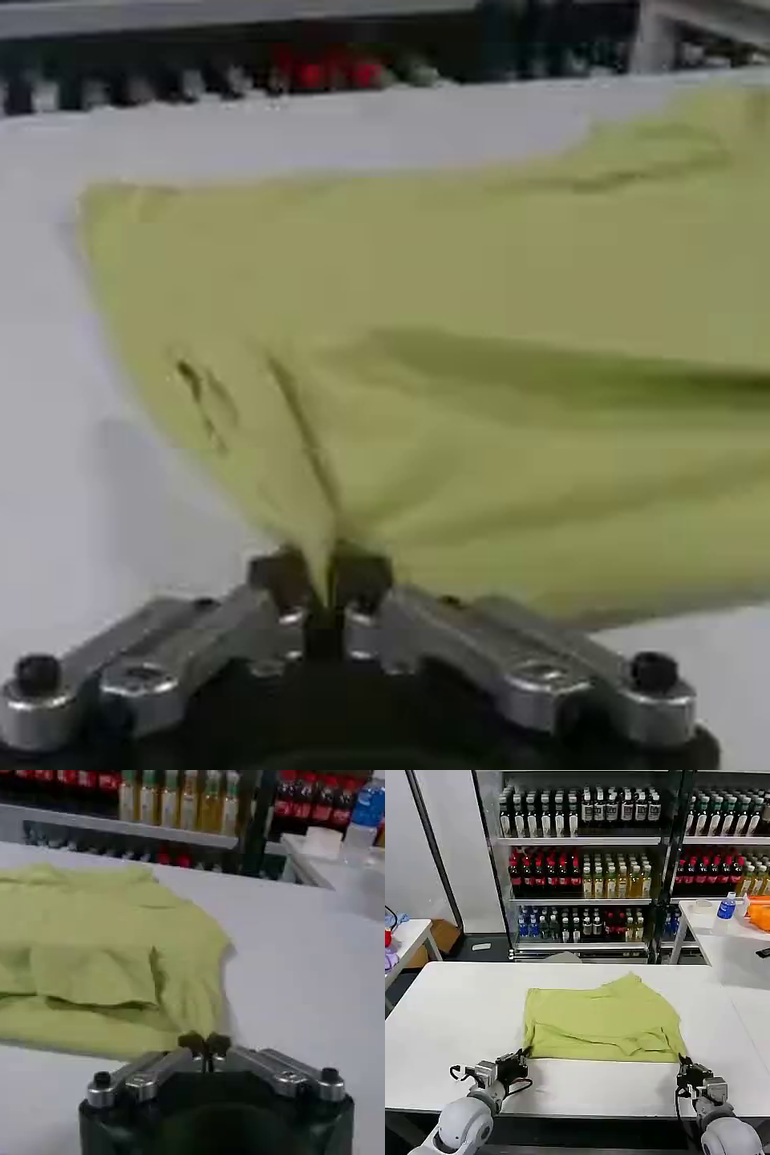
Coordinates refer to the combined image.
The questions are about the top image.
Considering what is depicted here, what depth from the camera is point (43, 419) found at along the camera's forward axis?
26.7 cm

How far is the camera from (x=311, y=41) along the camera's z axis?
1.306 m

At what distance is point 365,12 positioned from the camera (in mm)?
1275

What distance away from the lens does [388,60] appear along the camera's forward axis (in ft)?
4.434

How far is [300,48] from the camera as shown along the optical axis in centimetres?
130.4

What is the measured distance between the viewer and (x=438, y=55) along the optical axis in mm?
1382

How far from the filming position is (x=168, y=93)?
1258mm

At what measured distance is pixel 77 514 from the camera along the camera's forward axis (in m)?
0.235

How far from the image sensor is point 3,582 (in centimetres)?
21.4
